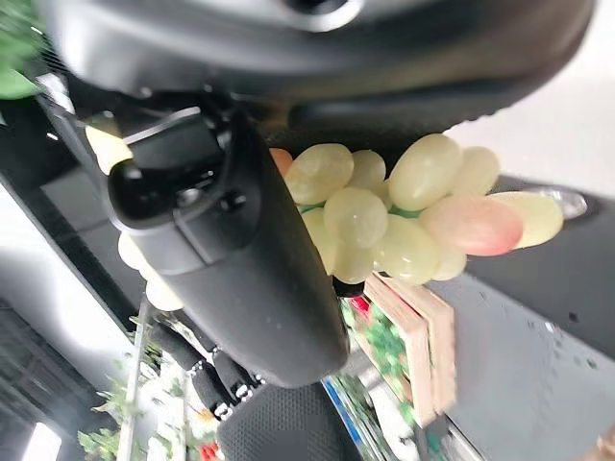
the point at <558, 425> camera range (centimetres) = 46.7
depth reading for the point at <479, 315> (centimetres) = 54.9
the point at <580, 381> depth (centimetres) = 39.7
